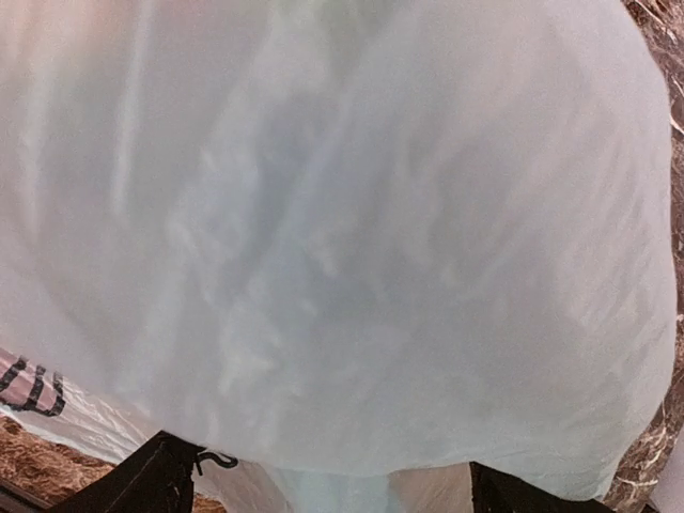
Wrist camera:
1. Need depth of the spot at pixel x=553, y=89 from the camera. Measure in inches. No need to be exact. Leave out the unit.
6
2. Calculate the distance from the spot at pixel x=145, y=217 to the spot at pixel x=362, y=222. Measure in inches. No need to be exact. Leave out the unit.
4
3. How far away from the viewer does the spot at pixel x=488, y=249 sit? Measure in inches. No need to be exact. Leave out the unit.
7
